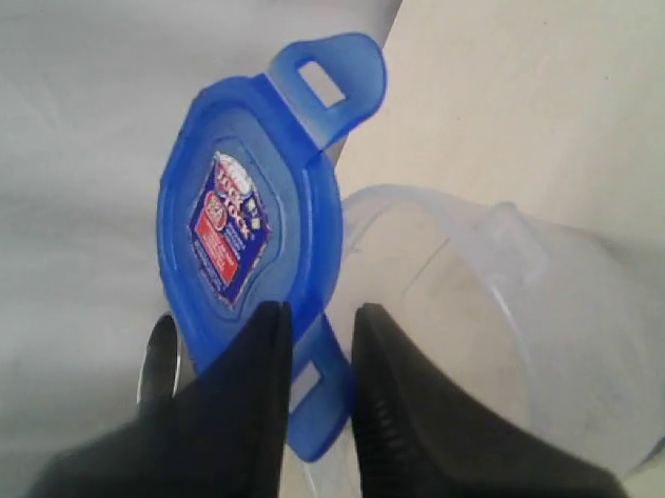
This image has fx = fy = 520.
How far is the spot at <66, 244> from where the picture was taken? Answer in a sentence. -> Seen from the camera, the spot at <66, 244> lies at a depth of 43.8 centimeters.
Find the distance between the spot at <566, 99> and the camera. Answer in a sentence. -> Seen from the camera, the spot at <566, 99> lies at a depth of 28.7 centimeters.
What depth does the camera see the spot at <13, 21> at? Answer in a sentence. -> The camera's distance to the spot at <13, 21> comes out to 35.5 centimeters.
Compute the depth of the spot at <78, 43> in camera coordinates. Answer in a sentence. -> Relative to the camera, the spot at <78, 43> sits at a depth of 37.7 centimeters.
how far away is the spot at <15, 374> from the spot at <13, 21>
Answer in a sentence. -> A string stretched from the spot at <13, 21> to the spot at <15, 374> would measure 29.5 centimeters.
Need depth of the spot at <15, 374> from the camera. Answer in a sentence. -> In camera coordinates, the spot at <15, 374> has a depth of 46.6 centimeters.
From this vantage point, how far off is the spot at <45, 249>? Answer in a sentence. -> Seen from the camera, the spot at <45, 249> lies at a depth of 43.3 centimeters.
